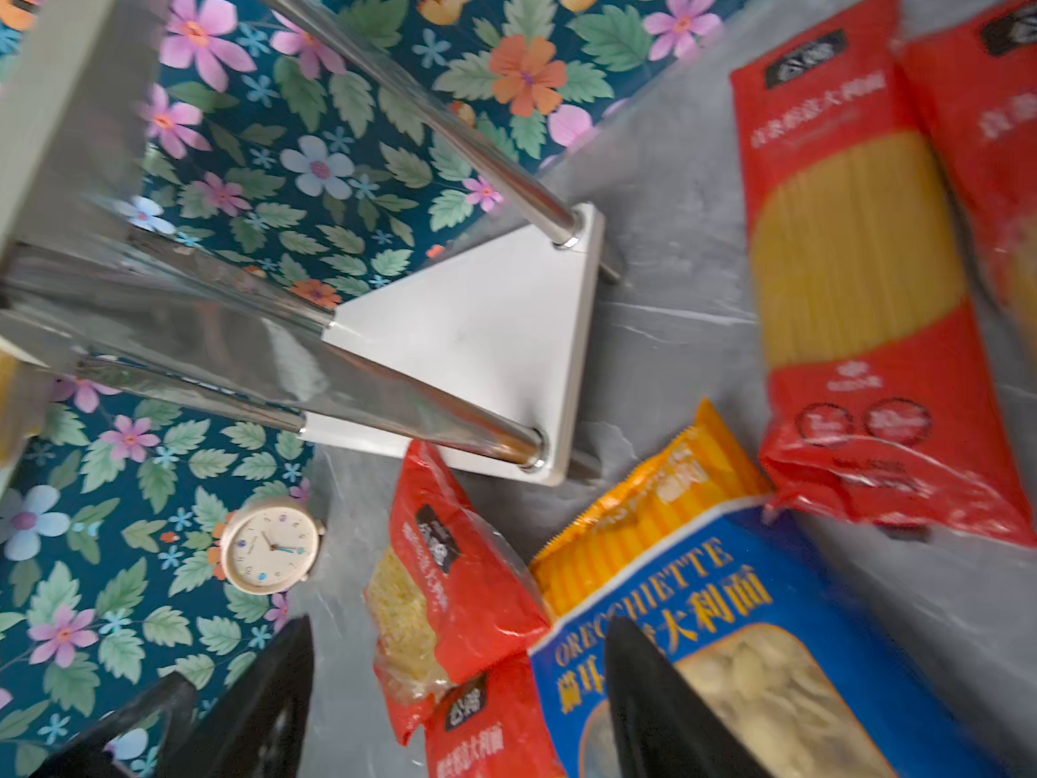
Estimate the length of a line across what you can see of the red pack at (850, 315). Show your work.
Actual size ≈ 27.7 cm
Opposite edges: (779, 47), (907, 526)
Apparent size = √((907 - 779)² + (526 - 47)²) = 496 px
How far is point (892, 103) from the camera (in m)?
0.235
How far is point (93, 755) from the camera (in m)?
0.206
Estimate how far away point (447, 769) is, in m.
0.306
